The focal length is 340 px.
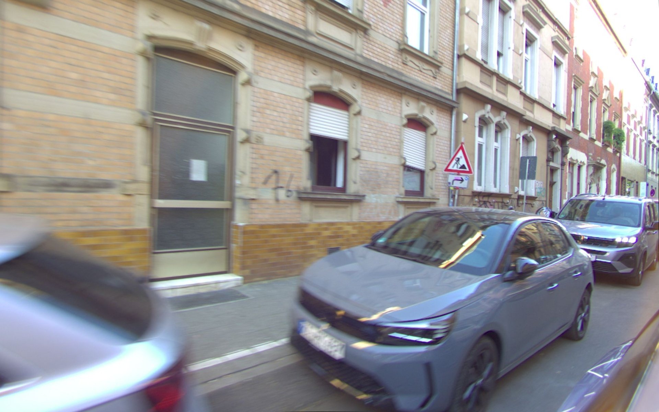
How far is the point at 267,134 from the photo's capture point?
5.66 meters

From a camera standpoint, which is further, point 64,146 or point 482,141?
point 482,141

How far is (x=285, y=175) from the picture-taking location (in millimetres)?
5906

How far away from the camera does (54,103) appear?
3903 mm

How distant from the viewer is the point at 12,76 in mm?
3676

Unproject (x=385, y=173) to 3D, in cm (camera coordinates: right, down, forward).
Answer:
(136, -60, 761)

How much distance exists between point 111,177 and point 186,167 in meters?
0.98

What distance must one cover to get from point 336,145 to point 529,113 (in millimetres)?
8997

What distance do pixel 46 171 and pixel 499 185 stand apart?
11966 millimetres

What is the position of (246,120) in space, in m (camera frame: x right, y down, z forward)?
(-1.24, -1.24, 5.38)

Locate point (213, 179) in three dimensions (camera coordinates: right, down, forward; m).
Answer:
(-1.71, -0.34, 5.23)

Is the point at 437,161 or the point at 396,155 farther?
the point at 437,161

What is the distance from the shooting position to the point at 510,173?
11.5 meters

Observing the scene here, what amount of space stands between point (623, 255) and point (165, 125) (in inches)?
338

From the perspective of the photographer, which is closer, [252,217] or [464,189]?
[252,217]

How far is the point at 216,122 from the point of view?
5.24m

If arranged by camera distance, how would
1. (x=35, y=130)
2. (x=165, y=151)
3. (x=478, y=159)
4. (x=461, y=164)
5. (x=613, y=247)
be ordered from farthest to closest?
(x=478, y=159)
(x=461, y=164)
(x=613, y=247)
(x=165, y=151)
(x=35, y=130)

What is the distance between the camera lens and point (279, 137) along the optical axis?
5.84m

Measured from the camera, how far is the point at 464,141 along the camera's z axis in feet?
28.4

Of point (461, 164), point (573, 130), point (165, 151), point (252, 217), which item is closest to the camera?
point (165, 151)

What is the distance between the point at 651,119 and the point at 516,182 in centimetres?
3182

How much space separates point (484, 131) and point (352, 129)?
6043 millimetres

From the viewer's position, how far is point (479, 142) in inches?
438
